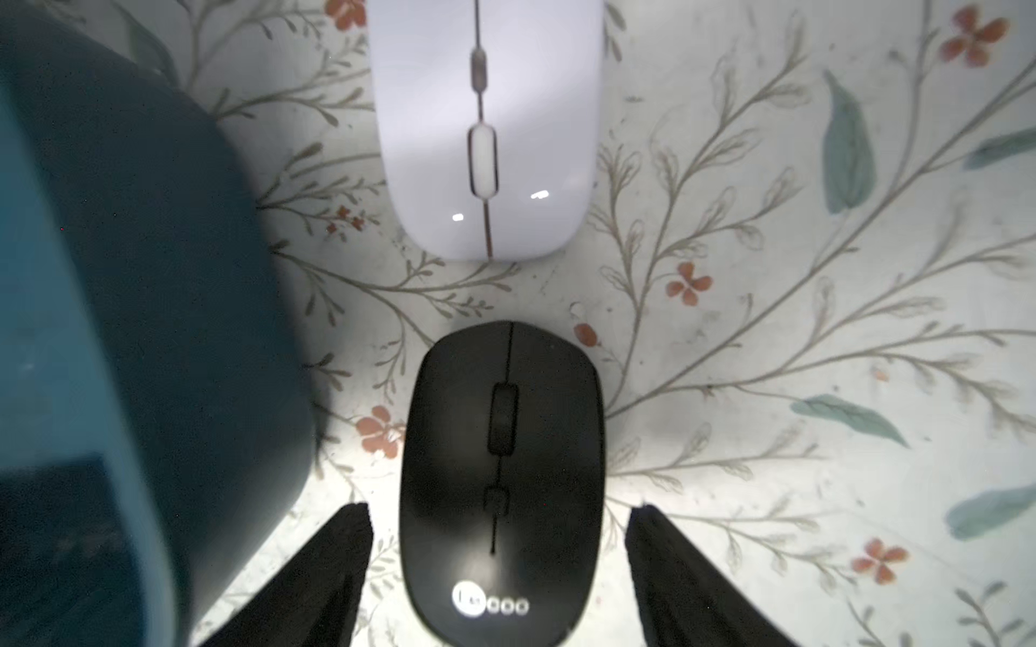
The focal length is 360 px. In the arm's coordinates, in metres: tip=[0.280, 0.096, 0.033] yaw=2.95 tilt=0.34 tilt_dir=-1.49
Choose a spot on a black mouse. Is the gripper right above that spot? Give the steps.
Black mouse: at (502, 475)
Where the gripper would land: (507, 515)
Error right in the image ≈ -0.001 m
Error up in the image ≈ 0.010 m
Image right, in the arm's axes = (cos(yaw), sin(yaw)) = (cos(2.95), sin(2.95)) = (-0.982, 0.190)
Image up, in the arm's axes = (-sin(yaw), cos(yaw)) = (-0.190, -0.982)
Move = error right * image right + error up * image up = -0.001 * (-0.982, 0.190) + 0.010 * (-0.190, -0.982) = (-0.001, -0.010) m
New position = tip + move = (0.280, 0.096) + (-0.001, -0.010) = (0.279, 0.086) m
Length of the move = sqrt((-0.001)^2 + (-0.010)^2) = 0.010 m
Lined up (within 0.02 m)? 0.010 < 0.02, so yes
